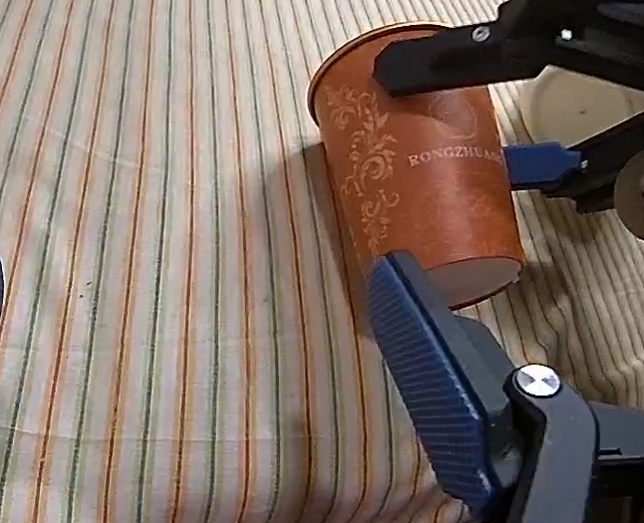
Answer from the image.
What's the camera depth reading for the spot at pixel (252, 509)?
[A] 77.0 centimetres [B] 16.7 centimetres [C] 35.9 centimetres [D] 165.5 centimetres
B
What's the camera depth reading for the spot at pixel (150, 386)?
[A] 11.0 centimetres [B] 17.2 centimetres
B
What's the camera depth reading for the spot at pixel (34, 449)?
[A] 22.1 centimetres [B] 15.0 centimetres
B
What's the camera depth reading for the spot at pixel (173, 270)?
[A] 34.9 centimetres [B] 19.4 centimetres [C] 10.8 centimetres
B
What's the camera depth reading for the spot at pixel (561, 282)?
[A] 56.6 centimetres [B] 26.7 centimetres
B
What's the camera depth reading for the spot at pixel (372, 165)?
[A] 19.4 centimetres [B] 9.2 centimetres [C] 2.0 centimetres [D] 4.3 centimetres
A
How far into the scene is the spot at pixel (69, 385), counting from the camera?
[A] 16.3 centimetres [B] 162.5 centimetres [C] 75.5 centimetres [D] 35.1 centimetres
A
Can you estimate how far the spot at pixel (372, 165) is from the spot at pixel (150, 386)?
[A] 4.8 centimetres [B] 9.5 centimetres
B
